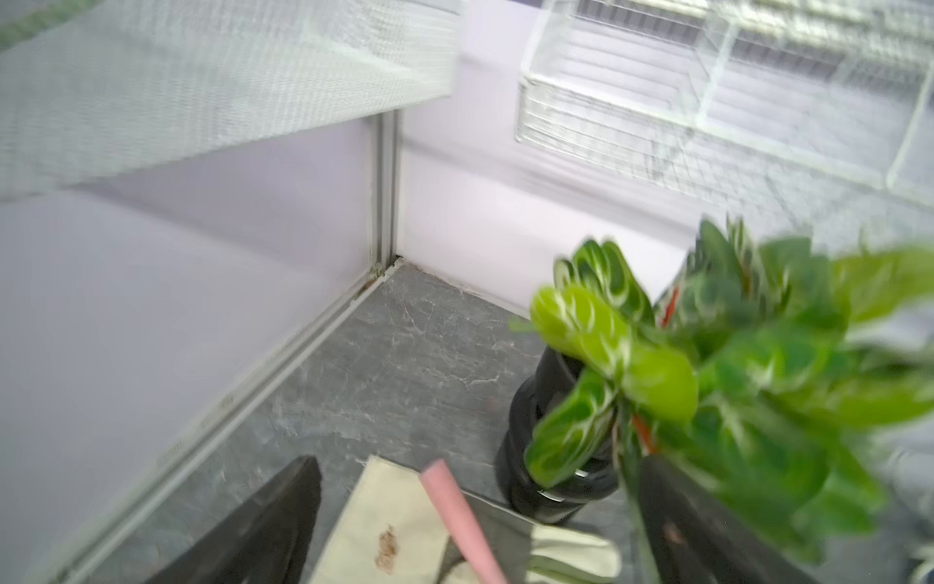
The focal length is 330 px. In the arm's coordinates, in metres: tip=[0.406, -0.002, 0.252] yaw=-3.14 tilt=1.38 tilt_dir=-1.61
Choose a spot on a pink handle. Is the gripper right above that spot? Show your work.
Pink handle: pixel (455, 506)
Spot straight below the gripper: below the picture
Error right in the picture ≈ 0.032 m
Error up in the picture ≈ 0.068 m
Picture right, in the arm's axes = (cos(yaw), sin(yaw)) = (cos(-3.14), sin(-3.14)) = (-1.000, -0.002)
Picture up, in the arm's axes = (-sin(yaw), cos(yaw)) = (0.002, -1.000)
Move = error right × picture right + error up × picture up = 0.032 × (-1.000, -0.002) + 0.068 × (0.002, -1.000) = (-0.032, -0.068) m
Target = tip + move = (0.406, -0.002) + (-0.032, -0.068) = (0.374, -0.070) m
Distance to move = √((-0.032)² + (-0.068)²) = 0.075 m
Lined up (within 0.02 m)? 0.075 ≥ 0.02, so no
